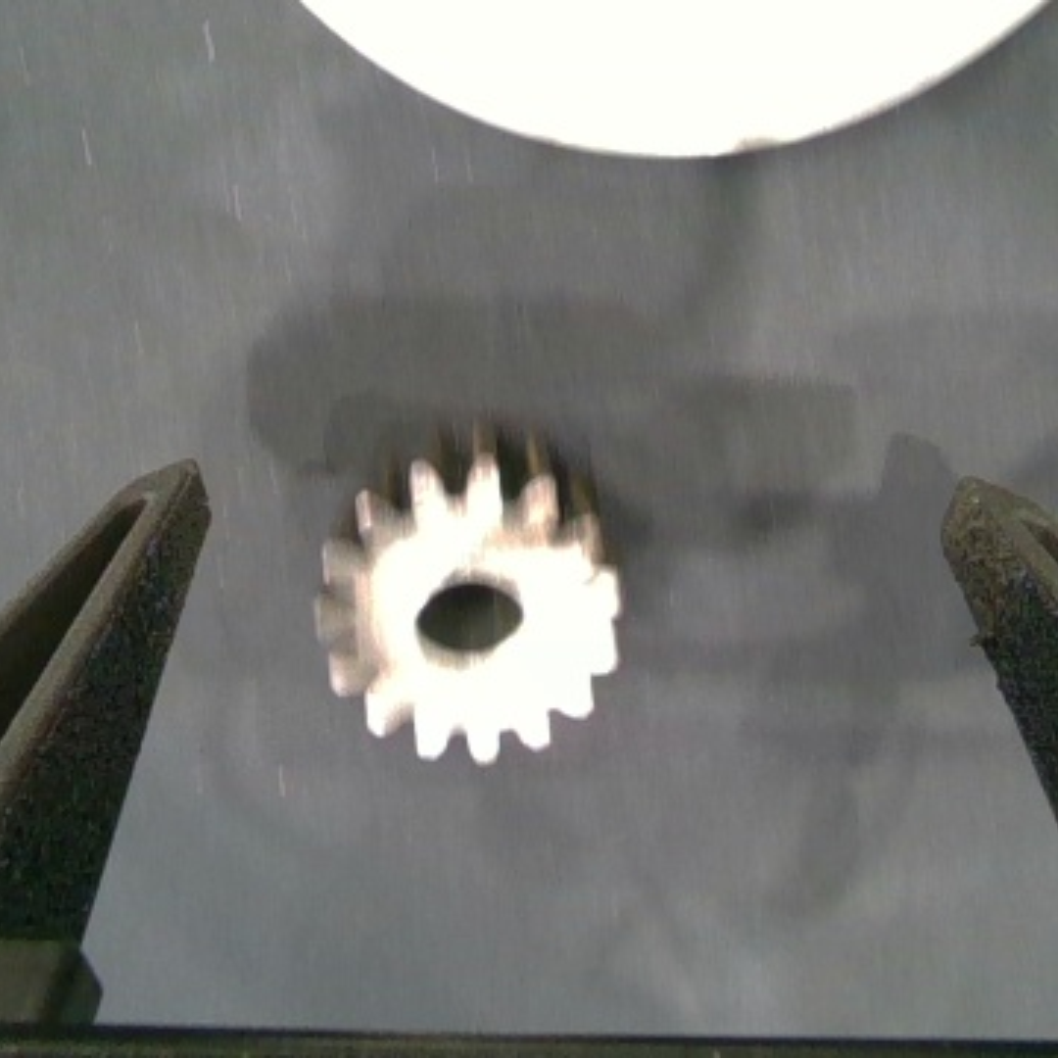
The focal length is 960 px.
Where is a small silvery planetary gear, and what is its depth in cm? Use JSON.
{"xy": [468, 606], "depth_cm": 13.8}
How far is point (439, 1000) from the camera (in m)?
0.19
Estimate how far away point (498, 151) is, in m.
0.13
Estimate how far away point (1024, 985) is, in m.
0.19
